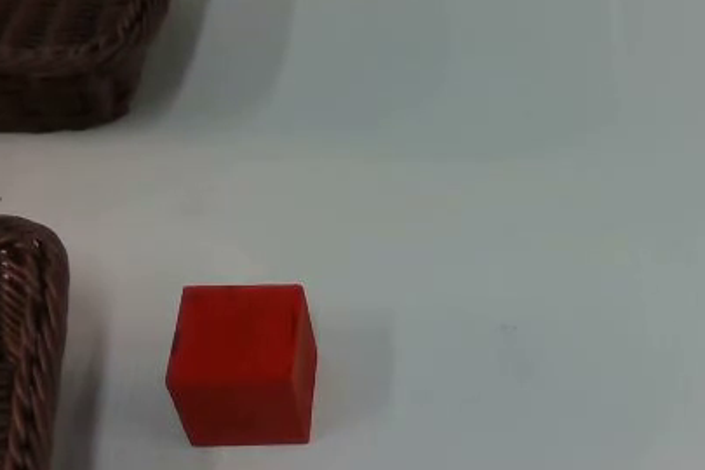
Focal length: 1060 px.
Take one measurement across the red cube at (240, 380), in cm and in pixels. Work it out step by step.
True size ≈ 6.7 cm
Edges: (239, 287), (242, 445)
Size in the image = √((242 − 239)² + (445 − 287)²) = 158 px
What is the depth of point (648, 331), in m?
0.48
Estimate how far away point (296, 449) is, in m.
0.44
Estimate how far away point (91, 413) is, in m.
0.46
